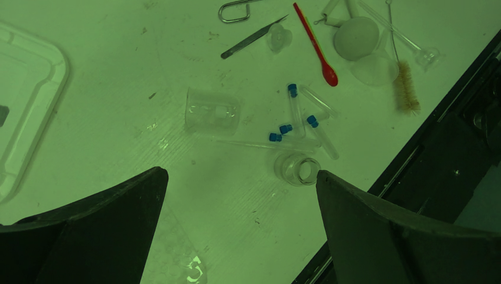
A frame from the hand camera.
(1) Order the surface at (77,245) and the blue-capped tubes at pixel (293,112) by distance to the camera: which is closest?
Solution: surface at (77,245)
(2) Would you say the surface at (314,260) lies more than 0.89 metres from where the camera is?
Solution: nope
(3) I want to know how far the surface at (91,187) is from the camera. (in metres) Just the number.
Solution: 0.342
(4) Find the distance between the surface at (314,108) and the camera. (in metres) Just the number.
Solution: 0.408
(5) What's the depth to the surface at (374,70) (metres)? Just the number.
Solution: 0.426
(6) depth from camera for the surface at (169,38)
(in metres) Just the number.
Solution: 0.366
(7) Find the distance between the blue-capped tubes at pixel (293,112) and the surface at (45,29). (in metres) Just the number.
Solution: 0.357
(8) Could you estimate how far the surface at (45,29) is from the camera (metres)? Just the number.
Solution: 0.334
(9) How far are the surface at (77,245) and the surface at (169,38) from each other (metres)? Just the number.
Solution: 0.350
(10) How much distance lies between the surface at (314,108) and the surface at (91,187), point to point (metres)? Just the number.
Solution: 0.344
